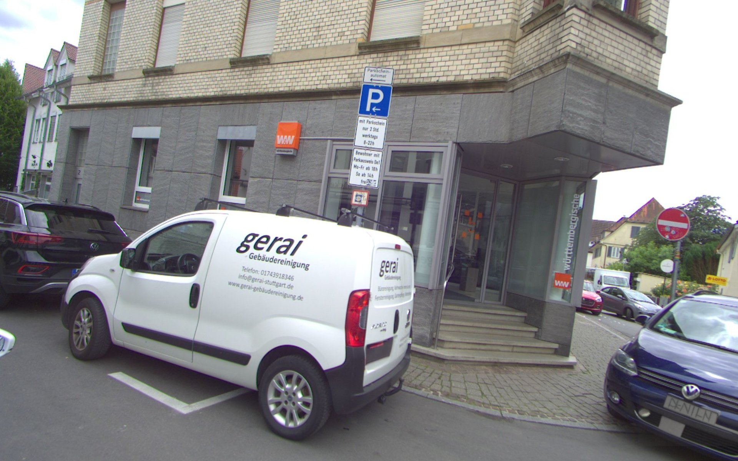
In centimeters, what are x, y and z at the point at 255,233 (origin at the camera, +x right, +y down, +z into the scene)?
(-101, -6, 332)

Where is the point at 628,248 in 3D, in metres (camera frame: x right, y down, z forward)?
(32.44, 0.92, 47.72)

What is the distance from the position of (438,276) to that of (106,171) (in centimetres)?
903

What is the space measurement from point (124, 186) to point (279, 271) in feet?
27.3

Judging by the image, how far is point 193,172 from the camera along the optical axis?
822 centimetres

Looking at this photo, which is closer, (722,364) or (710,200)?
(722,364)

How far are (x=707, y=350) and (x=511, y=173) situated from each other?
399 cm

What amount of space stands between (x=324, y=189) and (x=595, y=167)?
4.55 m

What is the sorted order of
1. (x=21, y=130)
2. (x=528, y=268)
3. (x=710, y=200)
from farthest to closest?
(x=710, y=200)
(x=21, y=130)
(x=528, y=268)

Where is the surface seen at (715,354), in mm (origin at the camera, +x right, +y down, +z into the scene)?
(3428, 1089, 3769)

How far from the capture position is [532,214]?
7326 millimetres

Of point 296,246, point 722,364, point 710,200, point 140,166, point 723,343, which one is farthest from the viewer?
point 710,200

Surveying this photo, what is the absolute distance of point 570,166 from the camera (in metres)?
6.00

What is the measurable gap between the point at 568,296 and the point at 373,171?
4.42 m

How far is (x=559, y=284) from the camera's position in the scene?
21.6 feet

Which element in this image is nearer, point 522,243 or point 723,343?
point 723,343

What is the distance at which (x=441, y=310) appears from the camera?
5623 mm

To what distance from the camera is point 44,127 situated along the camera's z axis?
24.0 meters

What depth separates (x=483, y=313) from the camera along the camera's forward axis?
21.7 feet

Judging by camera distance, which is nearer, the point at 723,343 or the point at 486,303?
the point at 723,343

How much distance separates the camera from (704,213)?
133 ft

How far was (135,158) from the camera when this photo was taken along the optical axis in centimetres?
945

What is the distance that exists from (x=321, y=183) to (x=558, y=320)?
4698mm
